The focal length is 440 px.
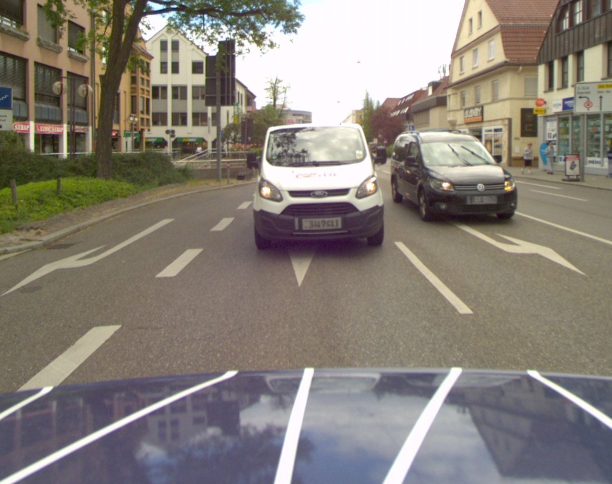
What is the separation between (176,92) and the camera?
5486 centimetres

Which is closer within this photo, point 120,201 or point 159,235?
point 159,235

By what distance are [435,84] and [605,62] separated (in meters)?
43.1

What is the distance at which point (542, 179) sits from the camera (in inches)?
774

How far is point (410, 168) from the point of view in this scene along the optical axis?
9713mm

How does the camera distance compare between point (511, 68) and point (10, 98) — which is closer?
point (10, 98)

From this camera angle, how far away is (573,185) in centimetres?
1714

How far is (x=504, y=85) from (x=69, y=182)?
28.1 meters

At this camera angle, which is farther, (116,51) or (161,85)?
(161,85)

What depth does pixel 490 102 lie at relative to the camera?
31.4 m

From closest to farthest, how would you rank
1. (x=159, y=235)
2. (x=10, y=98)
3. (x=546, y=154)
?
(x=159, y=235) < (x=10, y=98) < (x=546, y=154)

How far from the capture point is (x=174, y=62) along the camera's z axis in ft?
170

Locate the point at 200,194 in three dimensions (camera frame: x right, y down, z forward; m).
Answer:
(-3.74, -1.75, 15.41)

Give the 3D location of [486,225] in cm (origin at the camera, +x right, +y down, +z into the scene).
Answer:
(354, -37, 865)

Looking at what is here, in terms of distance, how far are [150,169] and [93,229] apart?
8.33 meters

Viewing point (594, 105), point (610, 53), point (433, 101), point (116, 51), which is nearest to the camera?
point (116, 51)

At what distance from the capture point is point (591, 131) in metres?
21.0

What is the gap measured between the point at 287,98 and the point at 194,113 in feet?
85.8

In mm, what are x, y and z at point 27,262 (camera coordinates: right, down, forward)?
(-4466, 281, 7217)

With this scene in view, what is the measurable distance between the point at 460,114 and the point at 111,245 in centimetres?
3673

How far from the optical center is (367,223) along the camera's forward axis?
608 cm

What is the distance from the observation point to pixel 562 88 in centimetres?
2239

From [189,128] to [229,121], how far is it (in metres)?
5.09
